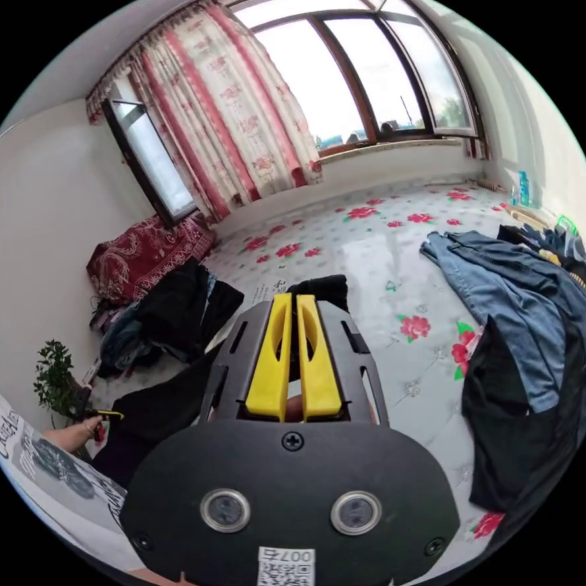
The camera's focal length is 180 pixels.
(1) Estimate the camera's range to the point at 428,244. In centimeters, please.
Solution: 60 cm
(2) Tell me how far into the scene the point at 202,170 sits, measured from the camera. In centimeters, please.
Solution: 126 cm
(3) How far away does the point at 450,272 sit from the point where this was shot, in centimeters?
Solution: 48 cm
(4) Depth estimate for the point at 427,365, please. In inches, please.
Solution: 13 in
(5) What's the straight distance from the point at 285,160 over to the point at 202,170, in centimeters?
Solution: 72 cm
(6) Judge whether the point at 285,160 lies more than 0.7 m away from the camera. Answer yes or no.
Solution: yes
